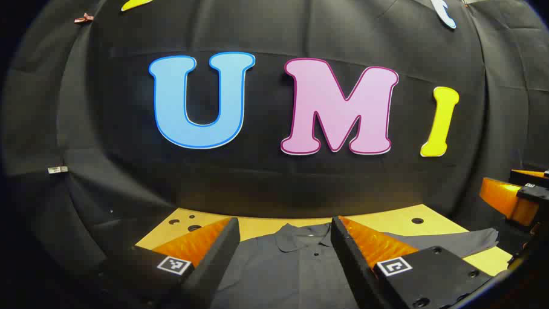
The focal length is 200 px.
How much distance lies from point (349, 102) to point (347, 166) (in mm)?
235

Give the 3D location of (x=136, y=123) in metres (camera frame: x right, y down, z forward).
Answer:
(-0.477, -0.106, 0.537)

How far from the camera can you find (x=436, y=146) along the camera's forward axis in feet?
1.823

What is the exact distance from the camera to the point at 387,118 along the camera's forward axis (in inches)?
20.39

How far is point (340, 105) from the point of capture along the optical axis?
0.507 meters

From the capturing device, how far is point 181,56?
459mm

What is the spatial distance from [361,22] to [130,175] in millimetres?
1049

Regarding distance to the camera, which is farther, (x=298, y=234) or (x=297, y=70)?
(x=298, y=234)

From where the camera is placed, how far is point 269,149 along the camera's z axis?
1.893 feet

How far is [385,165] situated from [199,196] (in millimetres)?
679

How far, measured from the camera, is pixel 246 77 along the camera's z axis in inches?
19.31

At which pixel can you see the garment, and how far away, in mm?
[287, 280], 384 mm

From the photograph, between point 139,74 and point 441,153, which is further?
point 441,153

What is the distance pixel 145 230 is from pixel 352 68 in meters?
1.072

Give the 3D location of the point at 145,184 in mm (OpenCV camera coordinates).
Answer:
(-524, 152, 655)

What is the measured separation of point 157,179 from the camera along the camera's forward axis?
0.641 meters

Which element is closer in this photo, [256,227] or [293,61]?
[293,61]

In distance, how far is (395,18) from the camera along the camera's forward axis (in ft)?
1.290

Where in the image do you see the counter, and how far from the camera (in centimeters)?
[384, 219], 64.0 centimeters
